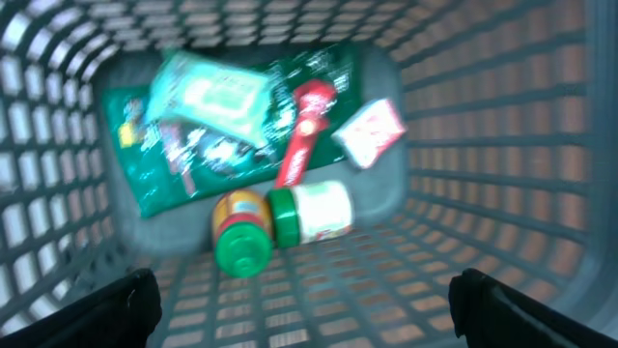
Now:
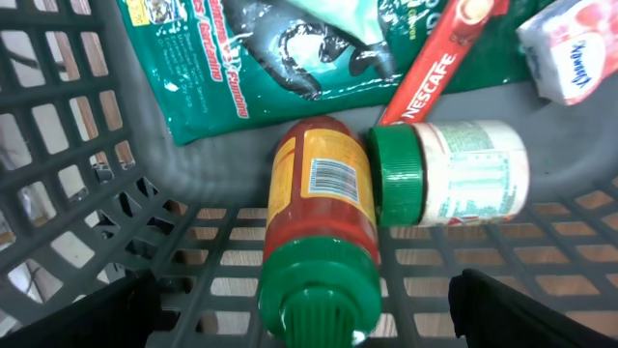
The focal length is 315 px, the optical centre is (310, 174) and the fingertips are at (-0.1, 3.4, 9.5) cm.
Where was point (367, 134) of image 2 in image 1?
[266, 195]
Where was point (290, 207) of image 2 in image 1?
[226, 218]
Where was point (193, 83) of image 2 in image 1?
[158, 177]
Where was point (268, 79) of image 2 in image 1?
[207, 170]
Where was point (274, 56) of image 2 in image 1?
[209, 156]
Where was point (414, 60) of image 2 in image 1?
[285, 153]
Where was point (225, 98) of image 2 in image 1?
[179, 183]
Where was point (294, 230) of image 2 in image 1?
[228, 223]
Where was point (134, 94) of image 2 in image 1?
[115, 187]
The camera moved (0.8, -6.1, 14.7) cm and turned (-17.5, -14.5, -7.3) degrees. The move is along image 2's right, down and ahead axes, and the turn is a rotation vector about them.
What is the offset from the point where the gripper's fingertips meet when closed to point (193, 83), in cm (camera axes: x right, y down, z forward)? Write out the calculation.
Match in image 1: (158, 177)
Lens distortion: small
Without the rotation = (158, 177) rotated by (17.5, 14.5, 7.3) degrees = (249, 67)
Shift in x = 249 - 193 = 56 px
Pixels from centre = 249 - 310 = -61 px
Depth = (focal length · move right - pixels from centre · move ahead) / shift = (315 · 0.8 - (-61) · 14.7) / 56 = (252 - (-896.7)) / 56 = 1148.7 / 56 = 20.5 cm
Right of the camera = (x - centre x) · depth / focal length = (193 - 310) · 20.5 / 315 = -7.6 cm
Down from the camera = (y - centre y) · depth / focal length = (83 - 174) · 20.5 / 315 = -5.9 cm
Offset = (right, down, depth) - fingertips = (-7.6, -5.9, 20.5) - (-0.1, 3.4, 9.5) = (-7.5, -9.3, 11.0) cm
If I closed now, would that point be between the fingertips? no
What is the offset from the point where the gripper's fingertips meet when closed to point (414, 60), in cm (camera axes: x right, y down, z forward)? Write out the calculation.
Match in image 1: (285, 153)
Lens distortion: small
Without the rotation = (285, 153) rotated by (17.5, 14.5, 7.3) degrees = (377, 52)
Shift in x = 377 - 414 = -37 px
Pixels from centre = 377 - 310 = 67 px
Depth = (focal length · move right - pixels from centre · move ahead) / shift = (315 · 0.8 - 67 · 14.7) / (-37) = (252 - 984.9) / (-37) = -732.9 / (-37) = 19.8 cm
Right of the camera = (x - centre x) · depth / focal length = (414 - 310) · 19.8 / 315 = 6.5 cm
Down from the camera = (y - centre y) · depth / focal length = (60 - 174) · 19.8 / 315 = -7.2 cm
Offset = (right, down, depth) - fingertips = (6.5, -7.2, 19.8) - (-0.1, 3.4, 9.5) = (6.6, -10.6, 10.3) cm
If I closed now, would that point be between the fingertips? no
